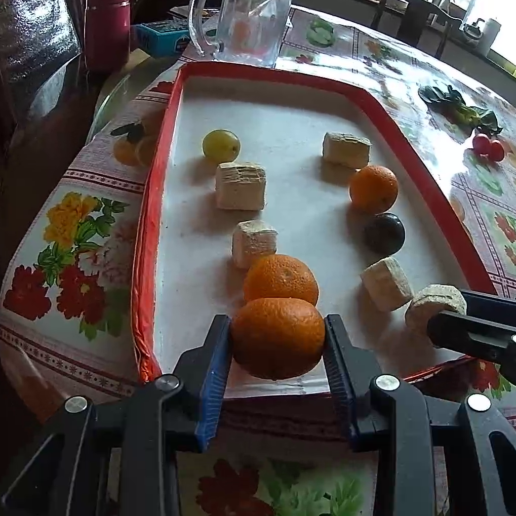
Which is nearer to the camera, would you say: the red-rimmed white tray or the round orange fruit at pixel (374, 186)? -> The red-rimmed white tray.
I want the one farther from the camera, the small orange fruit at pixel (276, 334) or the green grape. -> The green grape.
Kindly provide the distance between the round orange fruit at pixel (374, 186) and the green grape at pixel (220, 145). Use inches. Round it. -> 4 inches.
